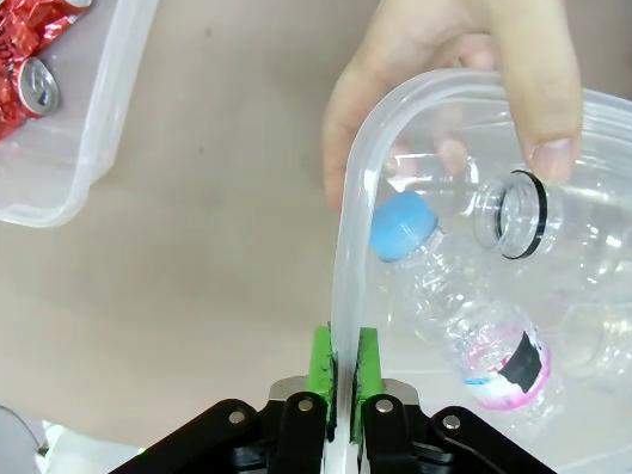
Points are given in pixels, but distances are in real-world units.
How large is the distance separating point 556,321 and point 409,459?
0.232m

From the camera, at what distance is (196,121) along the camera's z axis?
327mm

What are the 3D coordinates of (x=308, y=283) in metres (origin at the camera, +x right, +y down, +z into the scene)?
(-0.006, 0.040, 0.368)

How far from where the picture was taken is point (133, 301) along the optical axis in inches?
14.57

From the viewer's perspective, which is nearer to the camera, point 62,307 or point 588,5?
point 588,5

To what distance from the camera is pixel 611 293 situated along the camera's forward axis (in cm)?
26.3

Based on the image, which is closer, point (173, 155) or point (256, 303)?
point (173, 155)

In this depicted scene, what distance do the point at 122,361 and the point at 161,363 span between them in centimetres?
4.3

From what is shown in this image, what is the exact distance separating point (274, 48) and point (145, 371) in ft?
1.051

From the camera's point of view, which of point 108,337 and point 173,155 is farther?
point 108,337

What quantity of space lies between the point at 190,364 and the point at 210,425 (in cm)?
31.0

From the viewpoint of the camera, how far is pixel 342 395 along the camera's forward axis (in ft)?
0.466

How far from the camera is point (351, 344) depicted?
142mm

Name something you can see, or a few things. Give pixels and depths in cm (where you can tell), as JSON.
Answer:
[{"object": "blue-capped bottle", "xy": [468, 322]}, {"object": "uncapped bottle", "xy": [588, 239], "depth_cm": 24.8}]

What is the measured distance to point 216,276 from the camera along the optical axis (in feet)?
1.194

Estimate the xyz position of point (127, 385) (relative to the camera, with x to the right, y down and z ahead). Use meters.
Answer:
(-0.194, 0.150, 0.397)

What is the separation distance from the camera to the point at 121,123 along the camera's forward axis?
12.75 inches

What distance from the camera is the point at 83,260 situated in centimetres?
35.8
